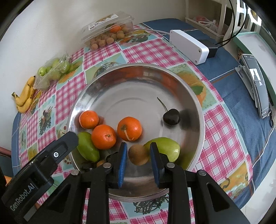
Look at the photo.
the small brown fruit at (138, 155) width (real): 2 centimeters
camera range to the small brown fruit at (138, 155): 12 centimeters
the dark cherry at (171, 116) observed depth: 15 centimeters
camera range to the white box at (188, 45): 18 centimeters
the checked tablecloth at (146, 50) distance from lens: 23 centimeters
